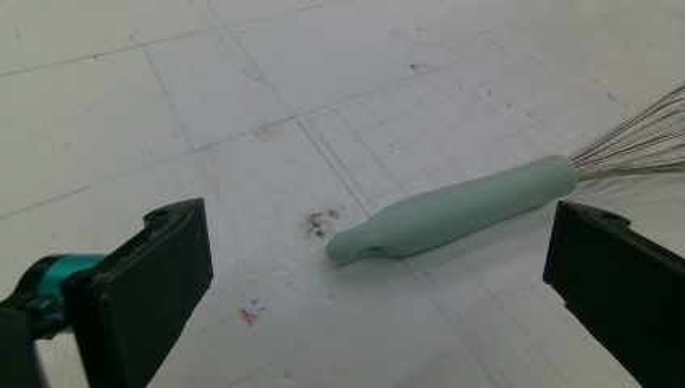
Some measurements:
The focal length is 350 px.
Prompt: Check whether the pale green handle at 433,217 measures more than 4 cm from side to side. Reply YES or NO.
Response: NO

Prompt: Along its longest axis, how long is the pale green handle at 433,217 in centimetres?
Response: 13 cm.

